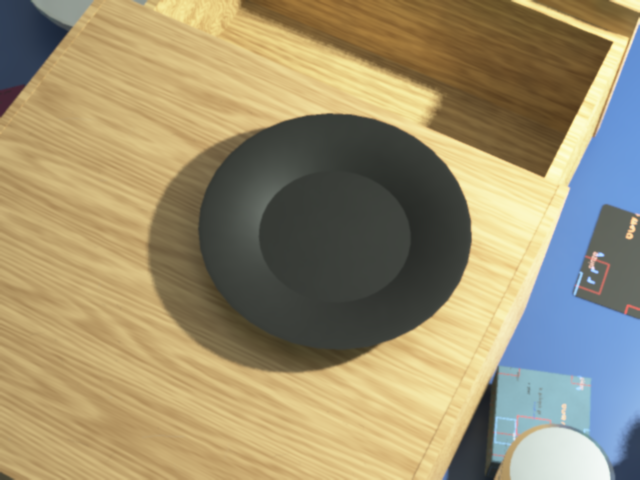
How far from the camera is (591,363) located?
90.1cm

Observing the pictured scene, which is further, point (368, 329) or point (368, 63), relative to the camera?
point (368, 63)

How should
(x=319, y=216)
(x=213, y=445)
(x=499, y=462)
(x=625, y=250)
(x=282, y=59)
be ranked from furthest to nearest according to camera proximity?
1. (x=282, y=59)
2. (x=625, y=250)
3. (x=499, y=462)
4. (x=319, y=216)
5. (x=213, y=445)

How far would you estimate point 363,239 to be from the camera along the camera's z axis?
2.458 feet

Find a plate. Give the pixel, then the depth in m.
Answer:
[335, 231], 0.751 m

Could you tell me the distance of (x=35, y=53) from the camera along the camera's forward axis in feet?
3.36

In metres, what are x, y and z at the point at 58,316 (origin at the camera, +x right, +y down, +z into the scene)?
(-0.150, 0.044, 0.723)

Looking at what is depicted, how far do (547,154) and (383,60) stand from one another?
15.3 centimetres

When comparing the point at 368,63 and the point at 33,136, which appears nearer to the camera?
the point at 33,136

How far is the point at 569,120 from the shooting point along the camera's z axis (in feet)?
3.19

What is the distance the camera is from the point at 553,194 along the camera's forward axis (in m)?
0.77

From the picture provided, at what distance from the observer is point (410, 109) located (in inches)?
39.21

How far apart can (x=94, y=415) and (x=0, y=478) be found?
0.06 m

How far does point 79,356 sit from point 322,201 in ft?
0.56

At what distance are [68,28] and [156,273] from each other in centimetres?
33.0

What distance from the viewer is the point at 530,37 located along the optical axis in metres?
0.92

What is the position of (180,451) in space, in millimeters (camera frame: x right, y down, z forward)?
(-76, 115, 685)

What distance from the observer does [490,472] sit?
84.7 cm
